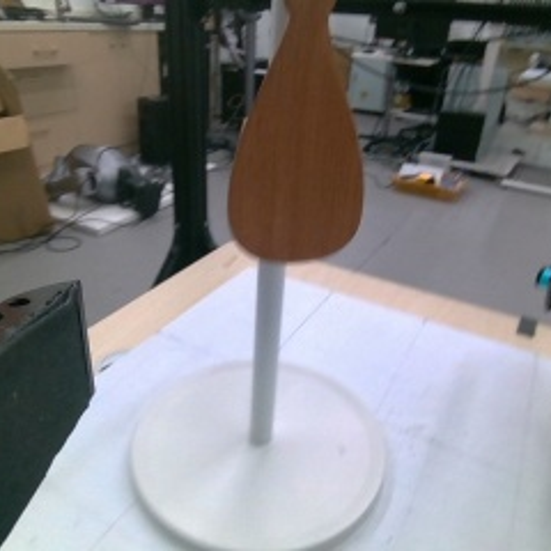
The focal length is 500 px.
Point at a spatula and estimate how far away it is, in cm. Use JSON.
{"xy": [297, 148], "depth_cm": 26.3}
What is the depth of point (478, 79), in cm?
354.1
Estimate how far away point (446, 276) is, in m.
2.086
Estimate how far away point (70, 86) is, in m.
2.826
